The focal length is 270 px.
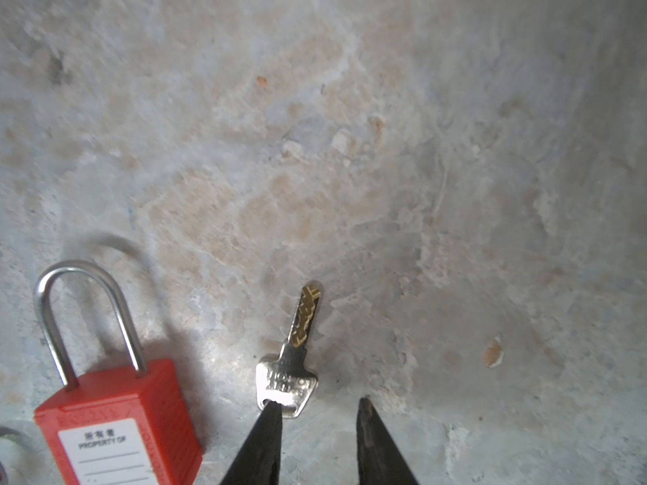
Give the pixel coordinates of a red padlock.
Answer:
[119,423]

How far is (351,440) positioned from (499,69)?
0.446 ft

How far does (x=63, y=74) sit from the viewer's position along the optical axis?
8.7cm

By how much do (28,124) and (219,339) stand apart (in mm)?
93

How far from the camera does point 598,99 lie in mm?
93

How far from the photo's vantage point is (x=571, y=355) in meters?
0.11

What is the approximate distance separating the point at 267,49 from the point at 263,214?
4.8 cm

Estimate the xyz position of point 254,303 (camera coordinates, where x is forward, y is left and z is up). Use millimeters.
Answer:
(100, 26, -22)

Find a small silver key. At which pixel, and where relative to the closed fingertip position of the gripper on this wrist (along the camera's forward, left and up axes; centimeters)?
[295,360], offset (1.2, 0.6, 1.3)

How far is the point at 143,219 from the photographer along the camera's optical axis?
0.09 meters

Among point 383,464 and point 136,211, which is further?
point 136,211

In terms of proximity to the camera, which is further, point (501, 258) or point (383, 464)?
point (501, 258)

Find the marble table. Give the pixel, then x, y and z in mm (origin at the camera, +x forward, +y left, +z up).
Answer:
(400, 168), at (95, -26, 23)

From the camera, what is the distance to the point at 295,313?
0.10 metres

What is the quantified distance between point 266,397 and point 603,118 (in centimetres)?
14.7

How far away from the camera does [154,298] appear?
0.10 m

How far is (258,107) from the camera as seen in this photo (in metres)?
0.09

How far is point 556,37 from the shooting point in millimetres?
90

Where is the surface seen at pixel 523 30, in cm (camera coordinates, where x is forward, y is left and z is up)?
(9.0, -6.1, 6.0)
